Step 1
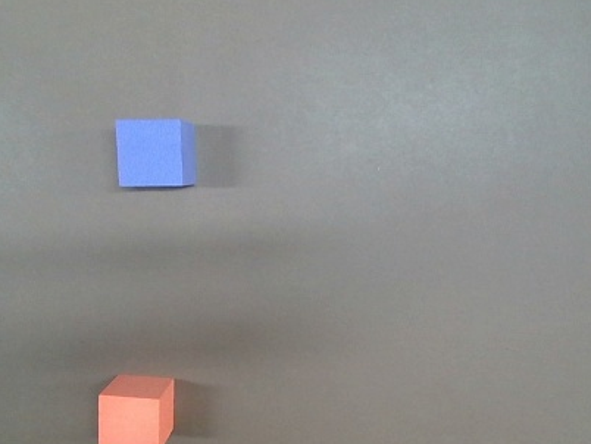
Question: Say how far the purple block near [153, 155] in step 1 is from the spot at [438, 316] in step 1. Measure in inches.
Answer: 12.9

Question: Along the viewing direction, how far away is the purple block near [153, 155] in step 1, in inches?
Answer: 20.7

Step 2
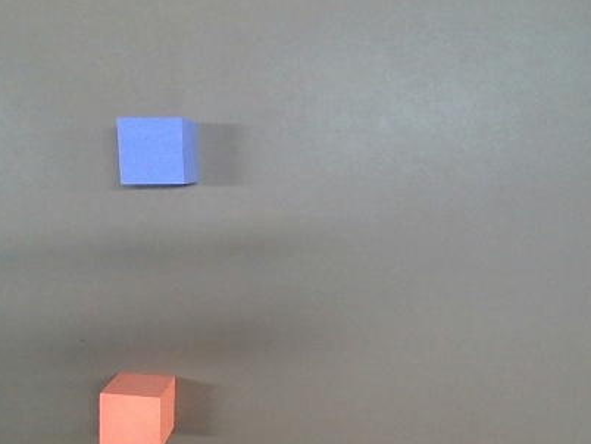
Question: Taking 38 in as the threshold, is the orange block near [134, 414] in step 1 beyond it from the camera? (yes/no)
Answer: No.

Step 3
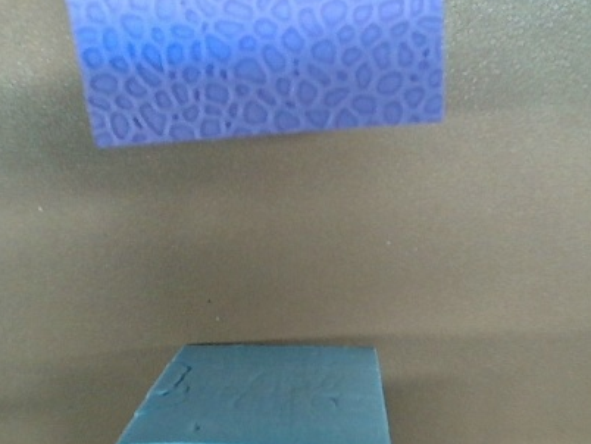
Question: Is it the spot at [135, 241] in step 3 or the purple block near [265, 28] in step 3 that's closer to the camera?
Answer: purple block near [265, 28] in step 3

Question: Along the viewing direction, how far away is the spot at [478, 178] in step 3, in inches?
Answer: 6.0

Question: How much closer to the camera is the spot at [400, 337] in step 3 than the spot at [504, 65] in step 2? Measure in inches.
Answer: 15.6

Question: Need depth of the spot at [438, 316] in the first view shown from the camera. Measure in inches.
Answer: 23.3

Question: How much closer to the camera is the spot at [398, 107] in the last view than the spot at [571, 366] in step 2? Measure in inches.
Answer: 19.7

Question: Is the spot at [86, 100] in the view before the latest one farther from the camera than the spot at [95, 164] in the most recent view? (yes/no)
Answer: Yes.

